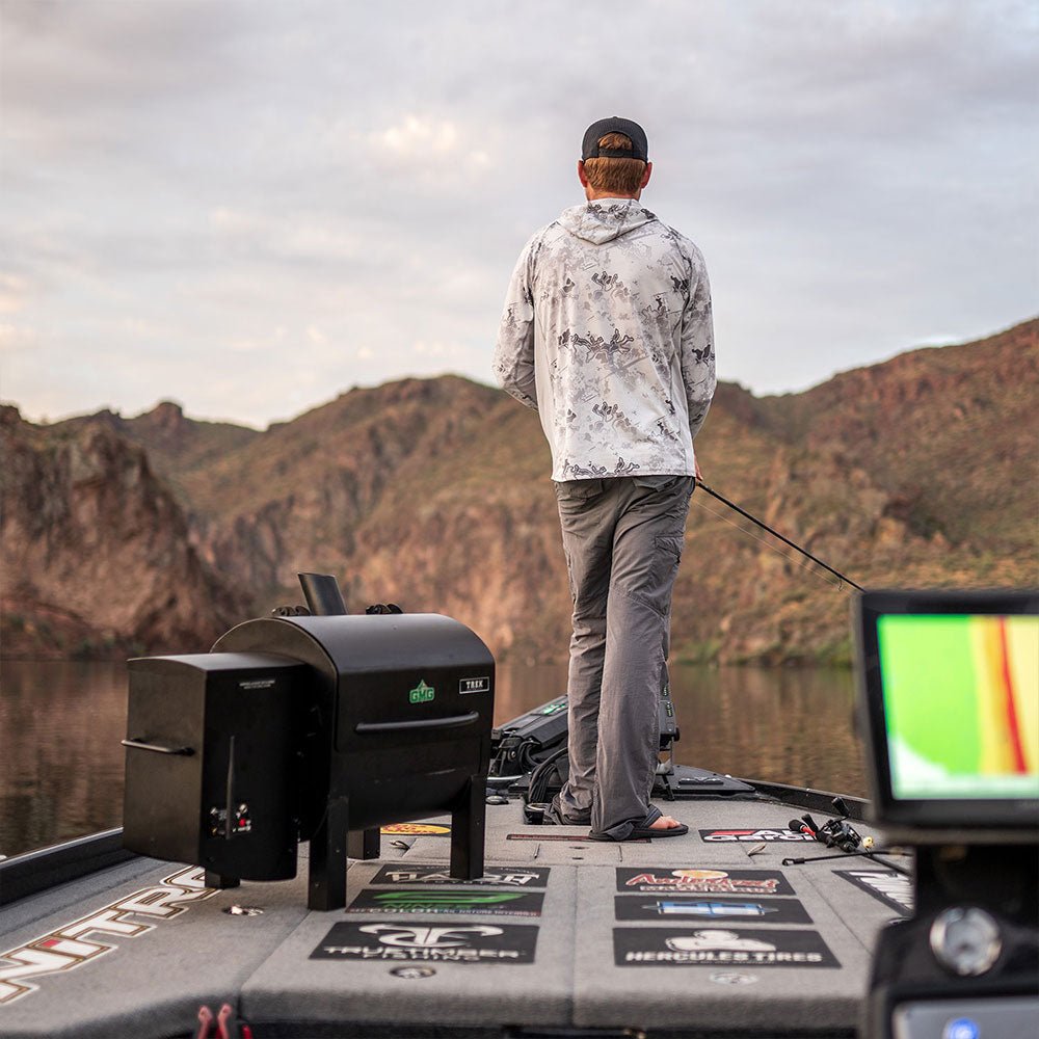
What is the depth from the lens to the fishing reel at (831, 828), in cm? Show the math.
Edges: (789, 829), (843, 801)
Real size across the view ~ 15.9 cm
Apparent size = sqrt((843 - 789)**2 + (829 - 801)**2) = 61 px
Focal length ~ 1180 px
Depth = focal length * real size / apparent size = 1180 * 15.9 / 61 = 307.6 cm
